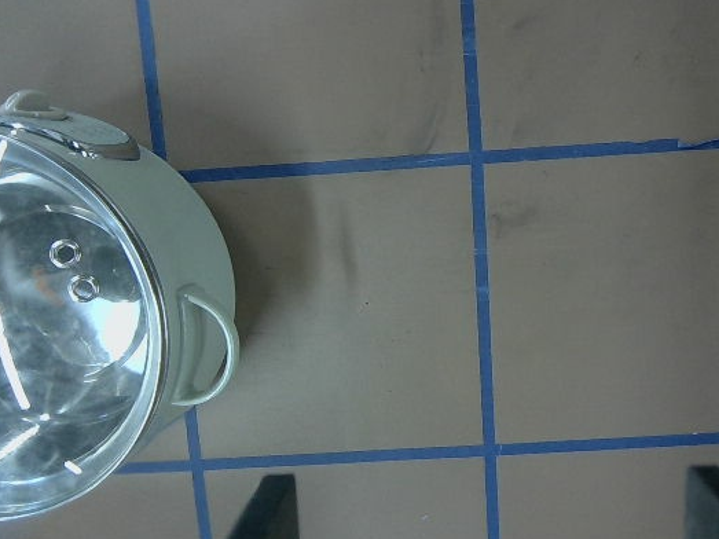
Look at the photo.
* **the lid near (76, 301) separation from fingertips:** 39.2 centimetres
